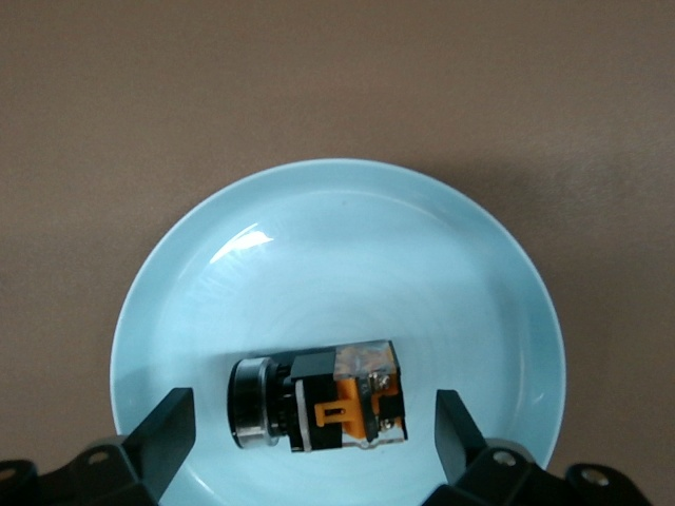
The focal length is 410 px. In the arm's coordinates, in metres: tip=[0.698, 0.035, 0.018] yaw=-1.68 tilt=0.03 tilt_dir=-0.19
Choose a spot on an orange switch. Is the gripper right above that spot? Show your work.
Orange switch: pixel (317, 408)
Spot straight below the gripper: (315, 412)
Error right in the image ≈ 0.002 m
Error up in the image ≈ 0.007 m
Image right, in the arm's axes = (cos(yaw), sin(yaw)) = (cos(-1.68), sin(-1.68)) = (-0.109, -0.994)
Image up, in the arm's axes = (-sin(yaw), cos(yaw)) = (0.994, -0.109)
Move = error right × image right + error up × image up = 0.002 × (-0.109, -0.994) + 0.007 × (0.994, -0.109) = (0.007, -0.003) m
Target = tip + move = (0.698, 0.035) + (0.007, -0.003) = (0.705, 0.032) m
Length of the move = √(0.007² + (-0.003)²) = 0.008 m
Lined up (within 0.02 m)? 0.008 < 0.02, so yes
